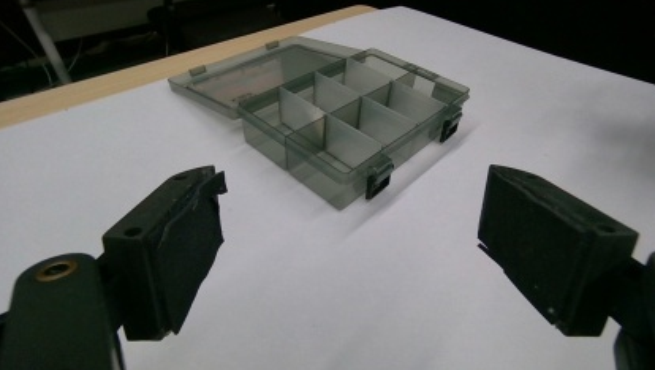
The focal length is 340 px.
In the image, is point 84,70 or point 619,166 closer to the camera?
point 619,166

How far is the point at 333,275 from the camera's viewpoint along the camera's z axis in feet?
0.76

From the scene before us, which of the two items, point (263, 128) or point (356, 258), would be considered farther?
point (263, 128)

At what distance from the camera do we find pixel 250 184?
28.9 centimetres

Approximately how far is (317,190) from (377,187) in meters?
0.05

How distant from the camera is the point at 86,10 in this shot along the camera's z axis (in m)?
1.29

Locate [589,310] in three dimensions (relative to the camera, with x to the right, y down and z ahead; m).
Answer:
(0.055, 0.026, 0.071)

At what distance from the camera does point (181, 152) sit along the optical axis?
0.31m

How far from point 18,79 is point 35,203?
167.6cm

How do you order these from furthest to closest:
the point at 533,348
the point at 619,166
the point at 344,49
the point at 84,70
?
the point at 84,70 → the point at 344,49 → the point at 619,166 → the point at 533,348

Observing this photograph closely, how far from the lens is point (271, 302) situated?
8.47 inches

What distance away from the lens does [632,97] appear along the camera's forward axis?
0.45m

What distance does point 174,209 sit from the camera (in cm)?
7.8

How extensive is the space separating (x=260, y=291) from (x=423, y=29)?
53.6cm

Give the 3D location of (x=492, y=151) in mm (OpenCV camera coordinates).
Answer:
(167, -34, 346)

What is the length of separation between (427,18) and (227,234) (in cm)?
57.0

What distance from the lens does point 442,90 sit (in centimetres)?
36.8
